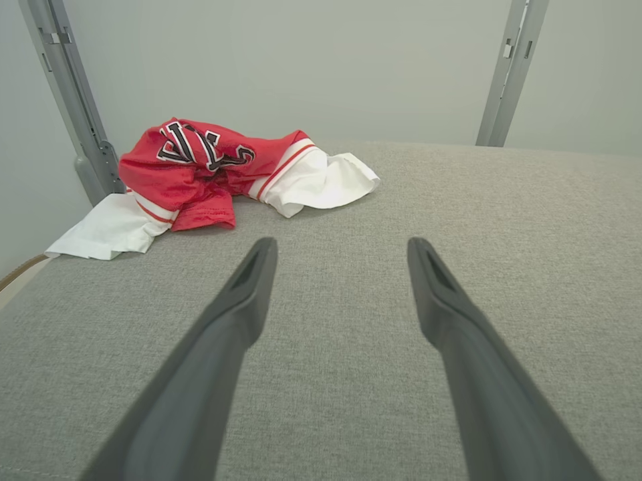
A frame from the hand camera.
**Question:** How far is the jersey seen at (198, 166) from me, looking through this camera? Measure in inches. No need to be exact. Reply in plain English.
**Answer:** In camera coordinates, the jersey seen at (198, 166) has a depth of 12 inches.

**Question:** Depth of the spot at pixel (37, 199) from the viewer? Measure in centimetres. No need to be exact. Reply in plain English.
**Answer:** The spot at pixel (37, 199) is at a depth of 64 centimetres.

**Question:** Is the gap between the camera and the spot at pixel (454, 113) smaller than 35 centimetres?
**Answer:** No

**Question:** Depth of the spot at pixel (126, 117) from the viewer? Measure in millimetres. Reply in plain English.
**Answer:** The range from the camera to the spot at pixel (126, 117) is 826 millimetres.

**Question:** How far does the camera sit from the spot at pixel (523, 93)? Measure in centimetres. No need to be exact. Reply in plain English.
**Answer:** The distance between the lens and the spot at pixel (523, 93) is 73 centimetres.

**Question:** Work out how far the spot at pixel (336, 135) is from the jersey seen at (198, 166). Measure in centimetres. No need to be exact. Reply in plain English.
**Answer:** Measured point to point, the spot at pixel (336, 135) and the jersey seen at (198, 166) are 56 centimetres apart.

